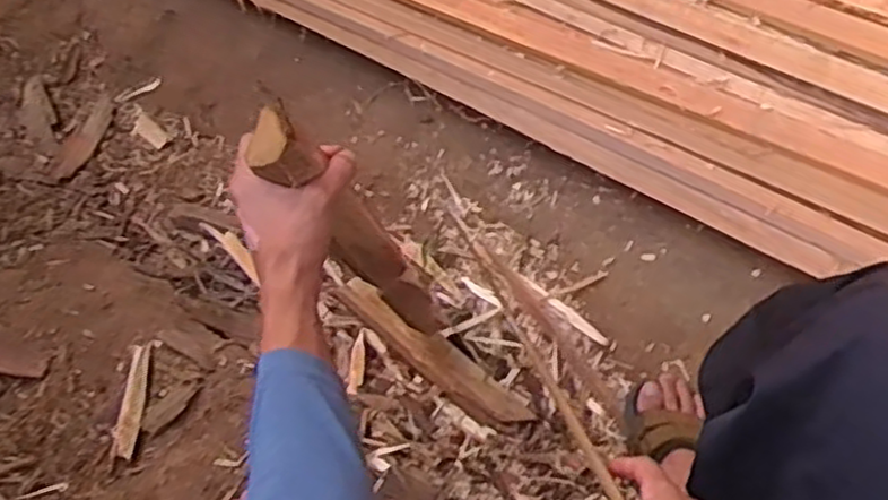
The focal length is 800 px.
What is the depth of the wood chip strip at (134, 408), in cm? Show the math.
Edges: (149, 342), (119, 457)
Actual size: about 13.7 cm
Apparent size = sqrt((149 - 119)^2 + (457 - 342)^2) = 119 px
Depth = focal length * actual size / apparent size = 800 * 13.7 / 119 = 92.1 cm
